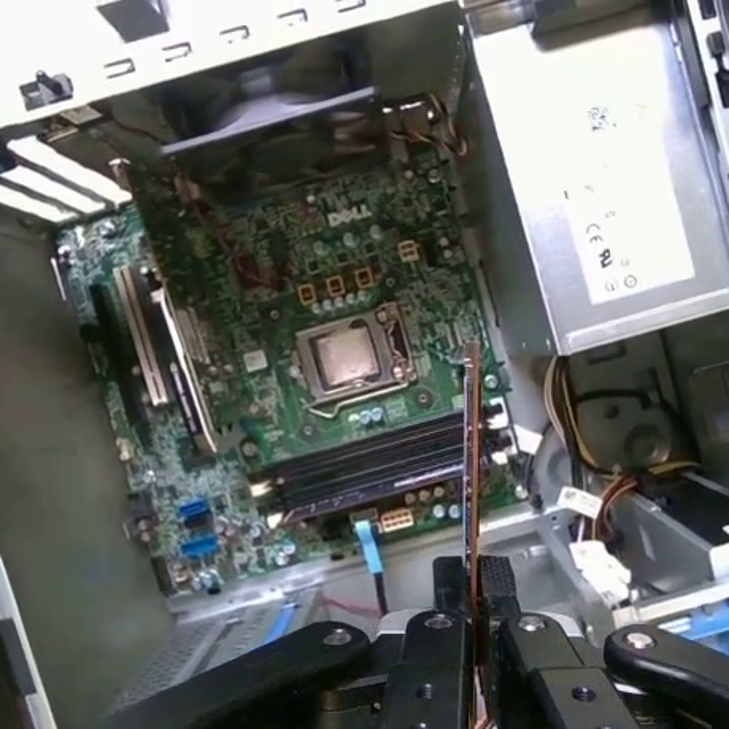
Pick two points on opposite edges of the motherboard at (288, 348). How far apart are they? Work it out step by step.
Actual size ~ 24.3 cm
Edges: (105, 396), (479, 300)
Size in pixels = sqrt((479 - 105)**2 + (396 - 300)**2) = 386 px
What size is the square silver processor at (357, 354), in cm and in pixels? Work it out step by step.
Actual size ~ 6.7 cm
Edges: (304, 371), (407, 340)
Size in pixels = sqrt((407 - 304)**2 + (371 - 340)**2) = 108 px
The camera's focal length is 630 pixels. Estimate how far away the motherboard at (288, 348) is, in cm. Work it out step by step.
Depth = focal length * actual size / size in pixels = 630 * 24.3 / 386 = 39.7 cm
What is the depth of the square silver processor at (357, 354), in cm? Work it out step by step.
Depth = focal length * actual size / size in pixels = 630 * 6.7 / 108 = 39.1 cm
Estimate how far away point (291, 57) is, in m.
0.240
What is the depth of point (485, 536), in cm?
40.5
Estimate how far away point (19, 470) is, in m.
0.306
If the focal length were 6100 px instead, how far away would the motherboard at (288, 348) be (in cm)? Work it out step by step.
Depth = focal length * actual size / size in pixels = 6100 * 24.3 / 386 = 384.0 cm
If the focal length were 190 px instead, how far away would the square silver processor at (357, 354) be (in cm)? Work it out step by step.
Depth = focal length * actual size / size in pixels = 190 * 6.7 / 108 = 11.8 cm
